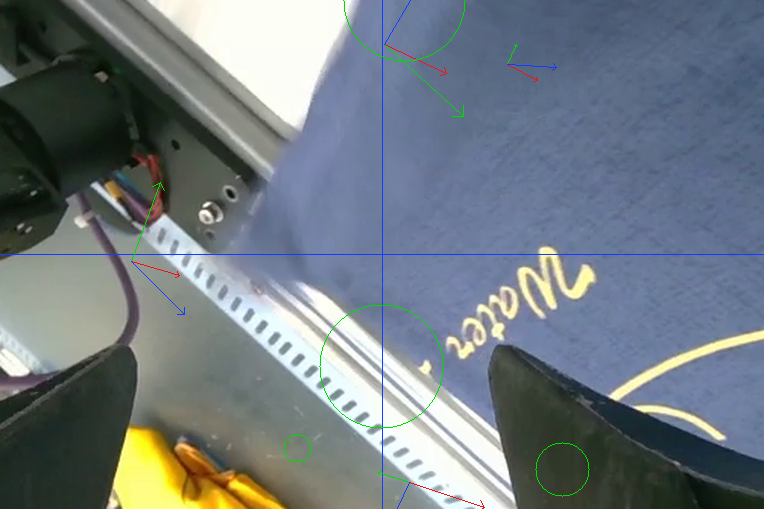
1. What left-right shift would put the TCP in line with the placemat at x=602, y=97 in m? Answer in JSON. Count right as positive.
{"right_m": 0.096}
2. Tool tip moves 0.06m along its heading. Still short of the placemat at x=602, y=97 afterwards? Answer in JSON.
{"value": true}
